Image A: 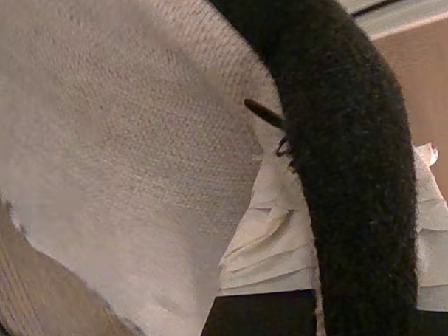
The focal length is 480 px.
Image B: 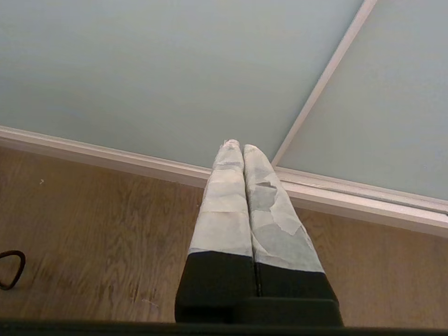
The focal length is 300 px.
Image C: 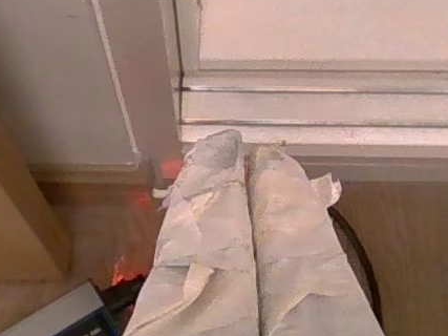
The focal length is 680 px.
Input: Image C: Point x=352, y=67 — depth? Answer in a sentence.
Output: I'd estimate 72.7 centimeters.
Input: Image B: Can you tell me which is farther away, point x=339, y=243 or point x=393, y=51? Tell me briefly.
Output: Looks like point x=339, y=243.
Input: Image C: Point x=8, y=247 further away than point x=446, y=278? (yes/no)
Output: No.
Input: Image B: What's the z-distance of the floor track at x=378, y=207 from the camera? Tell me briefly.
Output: Close to 66.3 centimeters.
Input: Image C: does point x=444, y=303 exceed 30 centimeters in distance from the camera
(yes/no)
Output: Yes.
